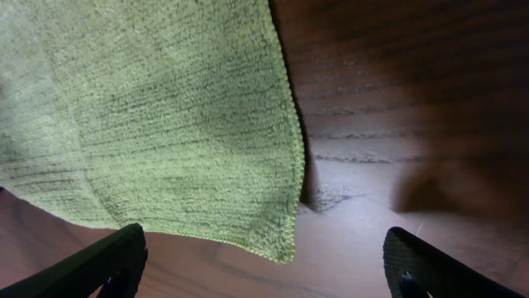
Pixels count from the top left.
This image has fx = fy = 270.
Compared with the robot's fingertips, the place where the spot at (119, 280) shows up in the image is lower.
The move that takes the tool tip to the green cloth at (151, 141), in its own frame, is 6.2 cm left, 1.2 cm up and 6.6 cm forward.
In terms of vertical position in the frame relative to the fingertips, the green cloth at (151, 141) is further up.
